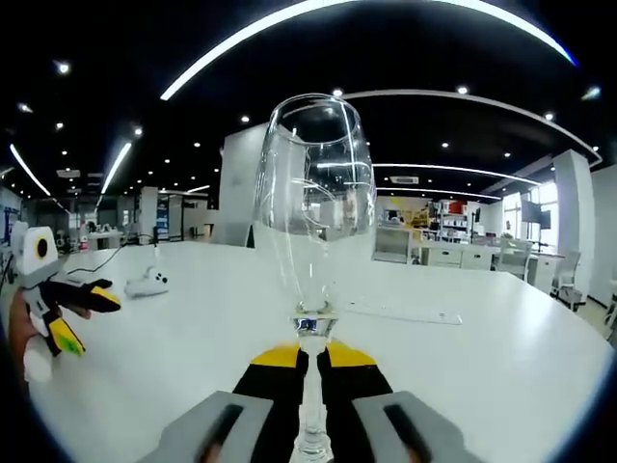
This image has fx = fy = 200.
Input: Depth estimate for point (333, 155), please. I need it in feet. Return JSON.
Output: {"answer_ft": 0.3}
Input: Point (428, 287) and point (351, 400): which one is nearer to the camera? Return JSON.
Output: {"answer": "point (351, 400)"}
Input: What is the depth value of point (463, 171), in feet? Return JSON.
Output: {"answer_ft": 13.4}
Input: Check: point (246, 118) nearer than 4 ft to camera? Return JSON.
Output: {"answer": false}
